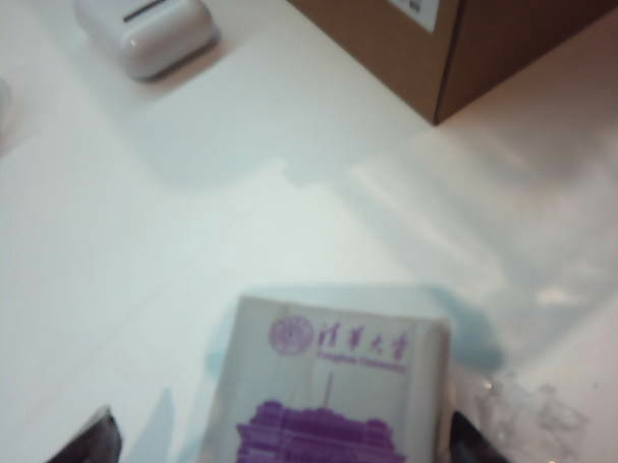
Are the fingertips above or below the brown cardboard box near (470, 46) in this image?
Below
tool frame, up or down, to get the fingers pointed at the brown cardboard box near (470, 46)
Up
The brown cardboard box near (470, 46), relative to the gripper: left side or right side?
Right
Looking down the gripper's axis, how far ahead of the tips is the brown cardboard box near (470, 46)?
9.6 centimetres
